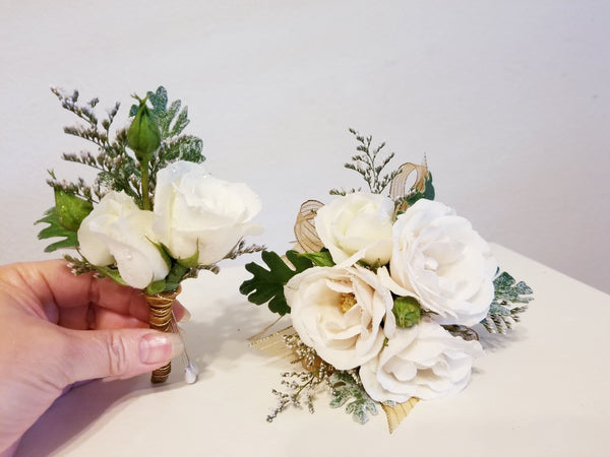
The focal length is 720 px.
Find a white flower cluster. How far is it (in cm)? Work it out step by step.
Location: (370, 295)
Endpoints: (360, 193), (429, 398)
Size in pixels = sqrt((429 - 360)^2 + (398 - 193)^2) = 216 px
True size ≈ 9.2 cm
Depth = focal length * true size / size in pixels = 720 * 9.2 / 216 = 30.7 cm
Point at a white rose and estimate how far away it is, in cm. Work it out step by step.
Location: (443, 263)
Endpoints: (409, 208), (480, 320)
Size in pixels = sqrt((480 - 409)^2 + (320 - 208)^2) = 133 px
True size ≈ 5.6 cm
Depth = focal length * true size / size in pixels = 720 * 5.6 / 133 = 30.3 cm
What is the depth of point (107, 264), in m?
0.29
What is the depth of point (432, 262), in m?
0.30
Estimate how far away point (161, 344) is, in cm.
30.4
